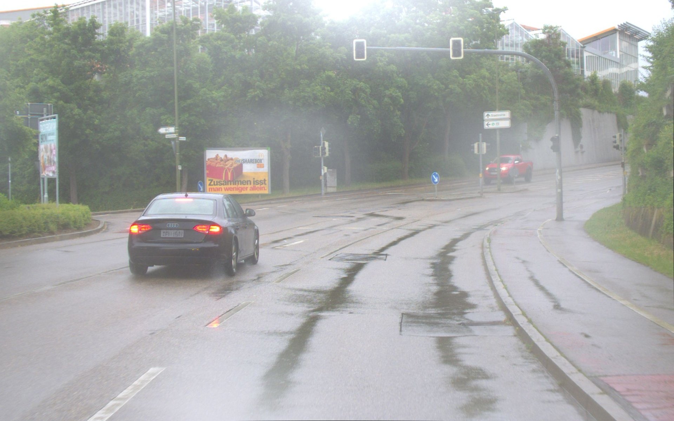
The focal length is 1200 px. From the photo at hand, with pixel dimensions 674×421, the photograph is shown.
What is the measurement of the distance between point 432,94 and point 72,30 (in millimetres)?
23571

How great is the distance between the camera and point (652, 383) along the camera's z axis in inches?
349

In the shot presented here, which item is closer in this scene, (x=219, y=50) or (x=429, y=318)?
(x=429, y=318)

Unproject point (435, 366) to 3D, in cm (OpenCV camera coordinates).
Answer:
(89, 139, 1055)

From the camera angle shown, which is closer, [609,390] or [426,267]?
[609,390]

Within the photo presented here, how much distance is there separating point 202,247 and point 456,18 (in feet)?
203

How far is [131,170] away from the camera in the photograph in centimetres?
7026

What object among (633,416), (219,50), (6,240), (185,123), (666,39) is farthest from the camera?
(219,50)

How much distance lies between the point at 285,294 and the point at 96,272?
4762 mm

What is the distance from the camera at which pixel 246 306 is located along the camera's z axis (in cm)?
1547

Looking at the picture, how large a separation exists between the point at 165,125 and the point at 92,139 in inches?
169

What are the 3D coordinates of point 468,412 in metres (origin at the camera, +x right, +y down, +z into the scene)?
(0.92, 1.41, 8.29)

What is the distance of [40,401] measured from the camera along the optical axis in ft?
28.0

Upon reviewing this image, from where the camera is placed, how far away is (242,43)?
2831 inches

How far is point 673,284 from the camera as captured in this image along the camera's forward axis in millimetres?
17246

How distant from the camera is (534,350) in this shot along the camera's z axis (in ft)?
37.5

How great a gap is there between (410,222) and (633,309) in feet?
89.2

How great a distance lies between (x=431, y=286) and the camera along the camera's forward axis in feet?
61.4

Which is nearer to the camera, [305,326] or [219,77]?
[305,326]

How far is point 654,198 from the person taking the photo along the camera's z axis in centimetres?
2922

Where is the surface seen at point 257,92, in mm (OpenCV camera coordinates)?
(-4592, -6717, 71598)

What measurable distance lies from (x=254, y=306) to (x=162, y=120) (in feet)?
174

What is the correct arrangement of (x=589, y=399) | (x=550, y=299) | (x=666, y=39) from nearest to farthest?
(x=589, y=399) < (x=550, y=299) < (x=666, y=39)
